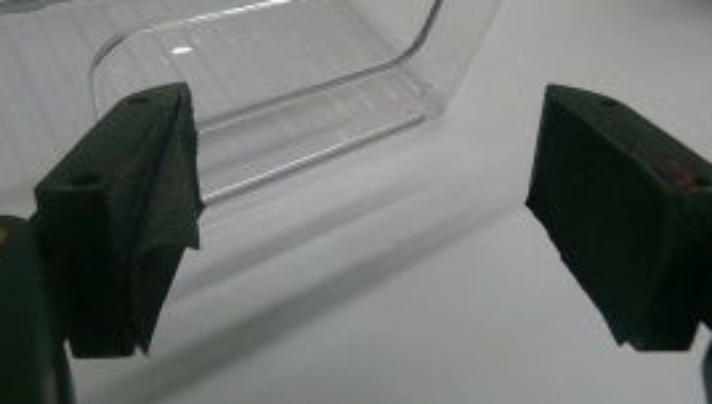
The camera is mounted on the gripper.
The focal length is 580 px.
Which one's nearer, the surface at (54, 195) or the surface at (514, 147)?
[A] the surface at (54, 195)
[B] the surface at (514, 147)
A
I'm trying to figure out if the surface at (354, 232) or the surface at (309, 41) is closer to the camera. Which?
[A] the surface at (309, 41)
[B] the surface at (354, 232)
B
How far into the scene is the surface at (216, 400), counting from the camera?
[A] 9 cm
[B] 30 cm
[C] 20 cm
[D] 14 cm
D
Is the surface at (588, 378) less than 30 cm away from where the picture was taken?
[A] Yes
[B] No
A
